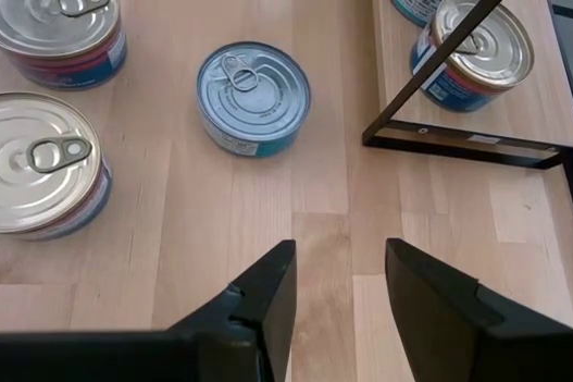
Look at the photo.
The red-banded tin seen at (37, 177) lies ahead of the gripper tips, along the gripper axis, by 97mm.
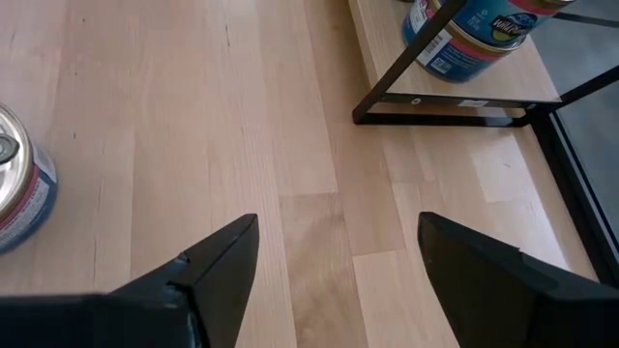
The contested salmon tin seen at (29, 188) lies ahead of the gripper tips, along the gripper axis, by 43mm.
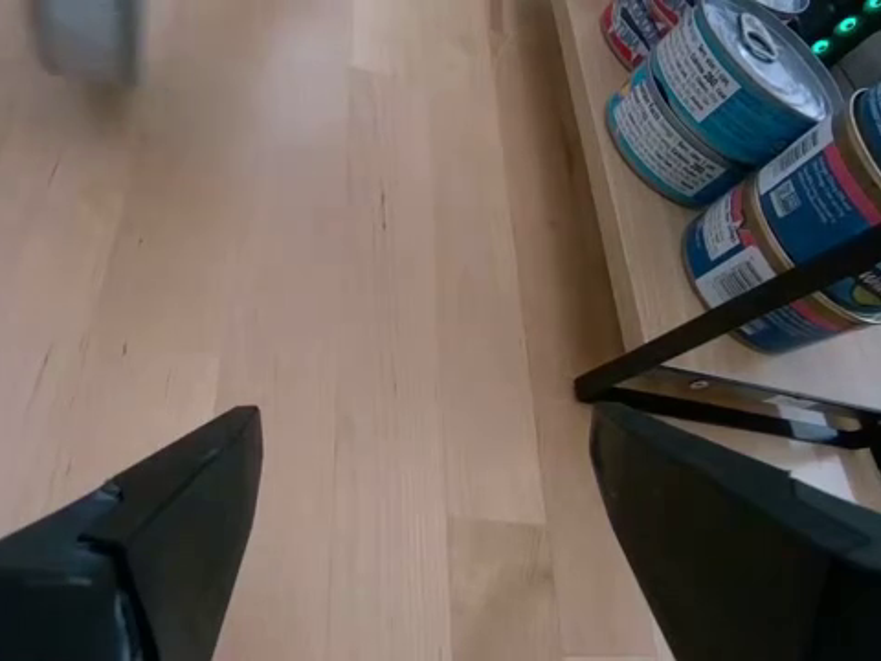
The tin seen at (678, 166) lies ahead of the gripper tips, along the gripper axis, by 199mm.
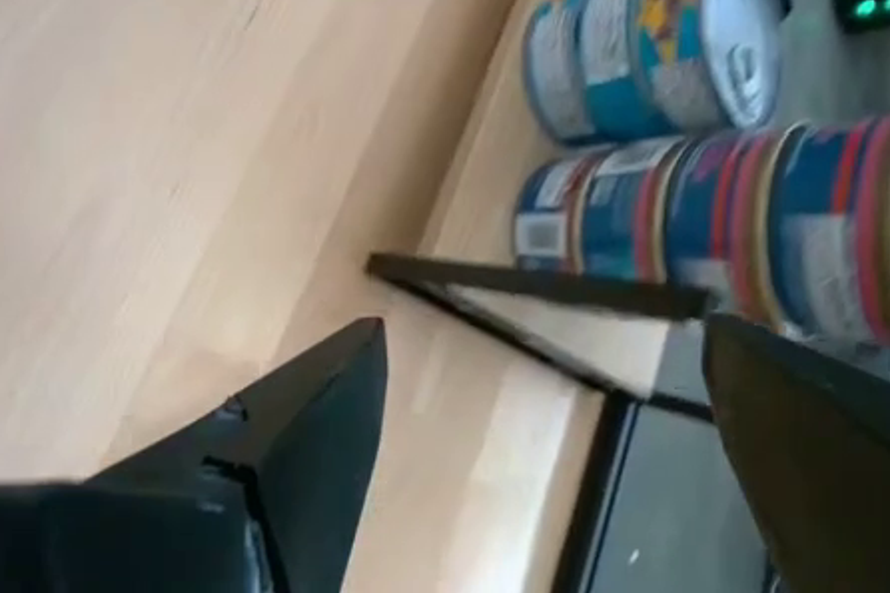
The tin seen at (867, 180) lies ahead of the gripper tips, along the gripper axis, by 103mm.
